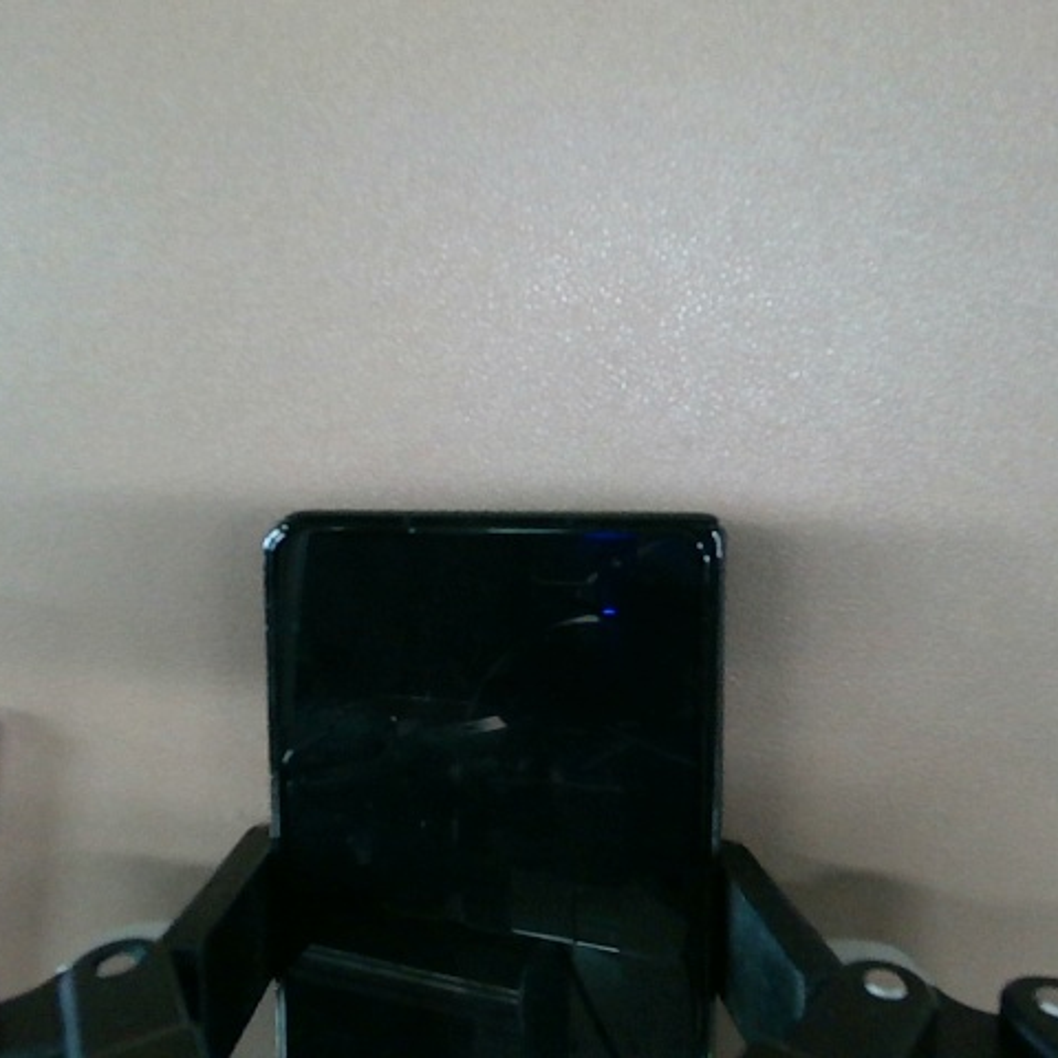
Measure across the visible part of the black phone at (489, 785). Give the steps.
Physical size ≈ 7.0 cm
Edge pixels: (274, 785), (719, 785)
Apparent size = 719 − 274 = 445 px
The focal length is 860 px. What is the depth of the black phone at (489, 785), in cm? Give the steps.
Depth = focal length × physical size ÷ apparent size = 860 × 7.0 ÷ 445 = 13.5 cm
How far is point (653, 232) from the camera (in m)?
0.132
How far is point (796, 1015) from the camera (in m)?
0.102
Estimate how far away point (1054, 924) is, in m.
0.139
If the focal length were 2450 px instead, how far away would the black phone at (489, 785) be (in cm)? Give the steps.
Depth = focal length × physical size ÷ apparent size = 2450 × 7.0 ÷ 445 = 38.5 cm
